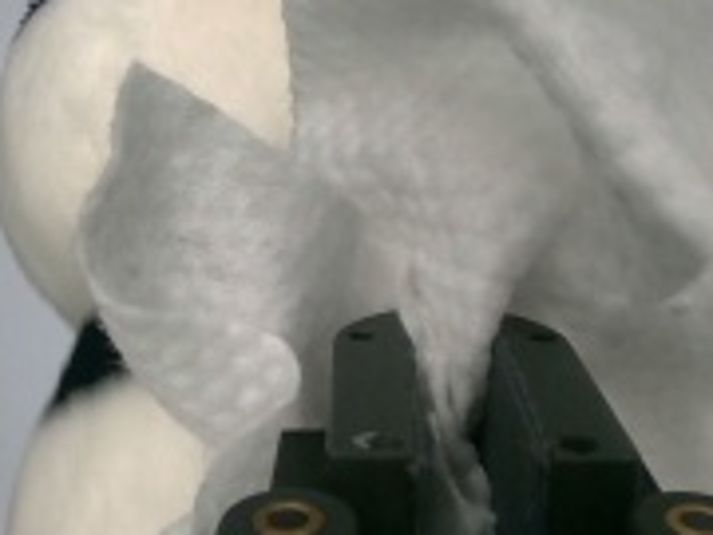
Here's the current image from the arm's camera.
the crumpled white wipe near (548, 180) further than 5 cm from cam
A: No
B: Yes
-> B
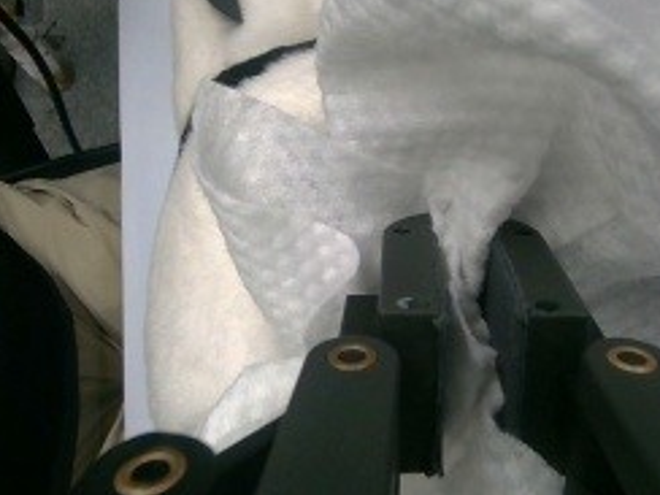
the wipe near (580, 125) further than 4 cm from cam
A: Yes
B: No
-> A
